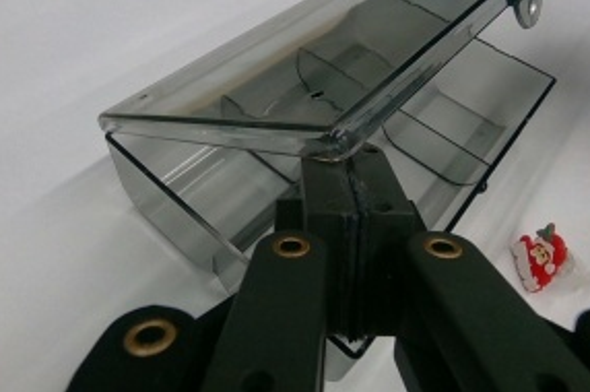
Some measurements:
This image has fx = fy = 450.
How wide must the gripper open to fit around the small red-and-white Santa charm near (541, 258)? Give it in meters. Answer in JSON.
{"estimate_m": 0.025}
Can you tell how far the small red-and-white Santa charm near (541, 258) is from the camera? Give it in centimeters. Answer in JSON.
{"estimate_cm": 19.3}
